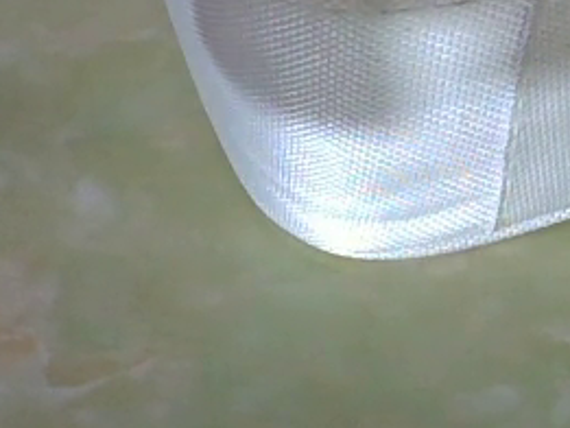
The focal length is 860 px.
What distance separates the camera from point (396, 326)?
0.597 feet

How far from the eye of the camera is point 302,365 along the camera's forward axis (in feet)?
0.59

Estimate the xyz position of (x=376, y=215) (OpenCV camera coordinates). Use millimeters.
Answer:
(19, 0, 179)

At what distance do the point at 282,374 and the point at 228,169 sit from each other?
54mm

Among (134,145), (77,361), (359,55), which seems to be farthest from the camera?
(134,145)

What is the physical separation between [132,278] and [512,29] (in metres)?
0.10

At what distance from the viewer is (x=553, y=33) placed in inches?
5.49

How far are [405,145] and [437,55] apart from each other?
2.4 cm

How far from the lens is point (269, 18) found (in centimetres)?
13.9

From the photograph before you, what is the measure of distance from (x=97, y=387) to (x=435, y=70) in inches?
3.70

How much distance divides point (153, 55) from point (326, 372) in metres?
0.10

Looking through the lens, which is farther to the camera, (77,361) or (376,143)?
(77,361)

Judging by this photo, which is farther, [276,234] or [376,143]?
[276,234]

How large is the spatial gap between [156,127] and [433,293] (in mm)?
82

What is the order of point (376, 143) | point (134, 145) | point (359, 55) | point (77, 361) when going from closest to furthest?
1. point (359, 55)
2. point (376, 143)
3. point (77, 361)
4. point (134, 145)

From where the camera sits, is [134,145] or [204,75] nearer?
[204,75]

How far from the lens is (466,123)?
0.514 ft

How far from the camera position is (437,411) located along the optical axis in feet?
0.56

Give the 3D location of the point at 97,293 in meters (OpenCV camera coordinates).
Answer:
(-0.041, 0.017, 0.193)

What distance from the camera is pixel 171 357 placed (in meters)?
0.18

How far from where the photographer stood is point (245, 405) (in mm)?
175

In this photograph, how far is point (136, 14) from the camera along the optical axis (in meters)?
0.24

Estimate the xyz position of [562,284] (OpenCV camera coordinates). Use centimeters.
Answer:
(5.9, 1.5, 18.3)
